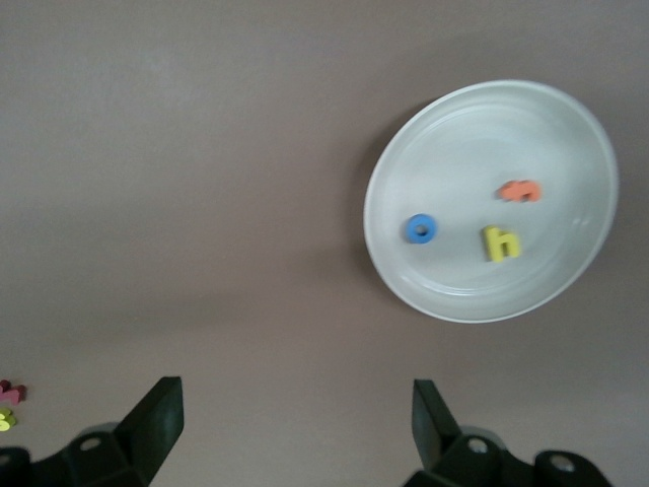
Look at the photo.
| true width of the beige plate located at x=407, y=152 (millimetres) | 201 |
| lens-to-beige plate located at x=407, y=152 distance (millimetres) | 313 |
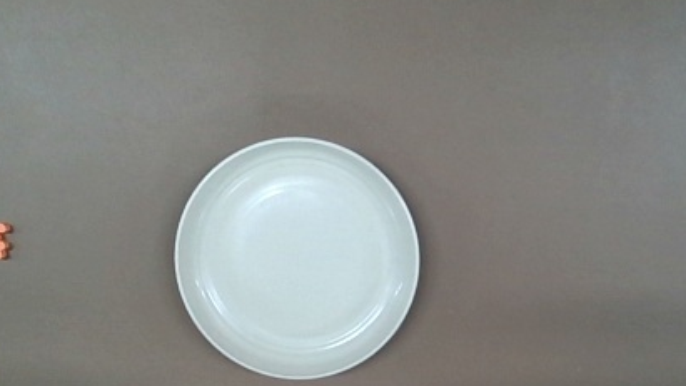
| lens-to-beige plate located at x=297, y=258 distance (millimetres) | 544 |
